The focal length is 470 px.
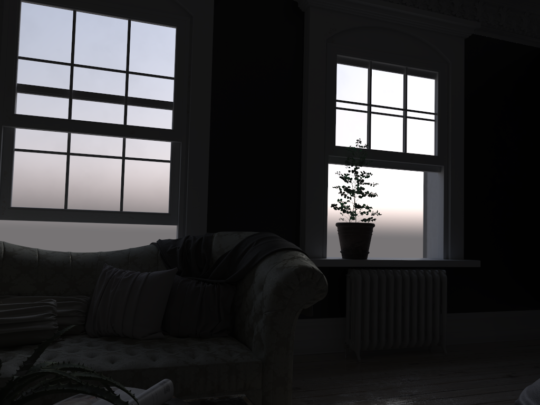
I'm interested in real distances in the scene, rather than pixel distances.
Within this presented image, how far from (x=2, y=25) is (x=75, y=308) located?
7.54 feet

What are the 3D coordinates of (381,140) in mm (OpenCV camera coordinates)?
(1131, -729, 4743)

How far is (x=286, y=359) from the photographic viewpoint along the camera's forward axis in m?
2.61

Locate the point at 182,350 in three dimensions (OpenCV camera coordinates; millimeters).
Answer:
(-496, 783, 2643)

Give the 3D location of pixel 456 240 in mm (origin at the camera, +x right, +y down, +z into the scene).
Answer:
(1970, 305, 4941)

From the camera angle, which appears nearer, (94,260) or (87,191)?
(94,260)

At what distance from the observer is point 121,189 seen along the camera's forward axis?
3.91m

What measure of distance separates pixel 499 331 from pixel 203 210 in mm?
3602

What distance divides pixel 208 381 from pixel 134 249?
4.43ft

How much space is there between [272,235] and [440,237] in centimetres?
250

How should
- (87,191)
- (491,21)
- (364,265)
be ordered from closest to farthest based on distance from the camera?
(87,191)
(364,265)
(491,21)

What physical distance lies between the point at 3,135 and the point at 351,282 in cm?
317

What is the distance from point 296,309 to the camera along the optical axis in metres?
2.64

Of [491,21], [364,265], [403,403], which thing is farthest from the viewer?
[491,21]

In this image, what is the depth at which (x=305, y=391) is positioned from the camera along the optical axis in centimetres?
337

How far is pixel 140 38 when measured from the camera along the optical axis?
157 inches

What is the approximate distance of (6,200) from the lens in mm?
3611

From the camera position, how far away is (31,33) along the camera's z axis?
3.69 m

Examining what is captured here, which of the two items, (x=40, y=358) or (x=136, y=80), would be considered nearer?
(x=40, y=358)

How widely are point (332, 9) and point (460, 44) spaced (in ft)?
5.09

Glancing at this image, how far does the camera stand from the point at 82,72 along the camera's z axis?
3.81 meters

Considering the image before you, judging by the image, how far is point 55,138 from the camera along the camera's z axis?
3.77 metres
